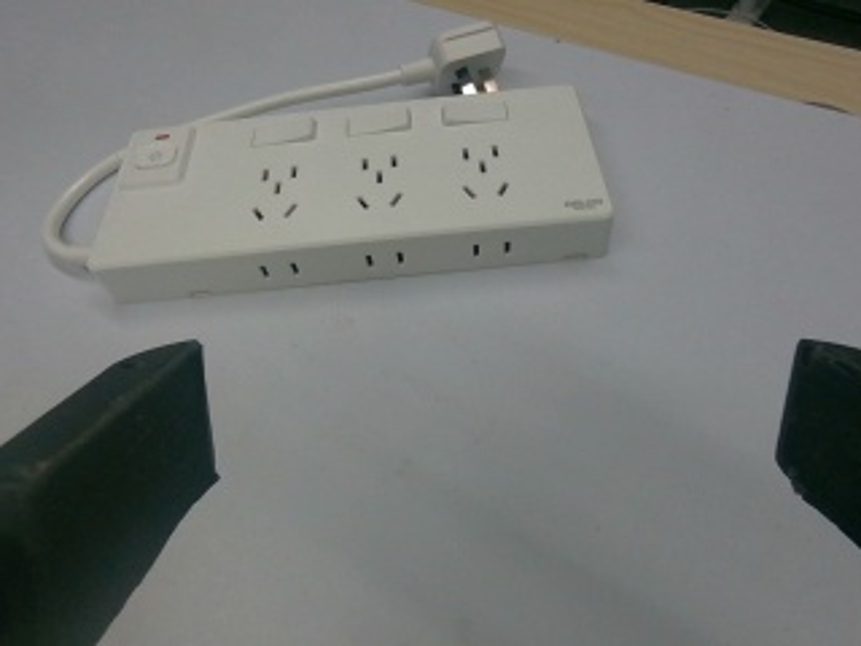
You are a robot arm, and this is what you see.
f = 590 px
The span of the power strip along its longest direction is 10.0 inches.
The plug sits 11.1 inches from the camera.
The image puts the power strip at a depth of 9.7 inches.
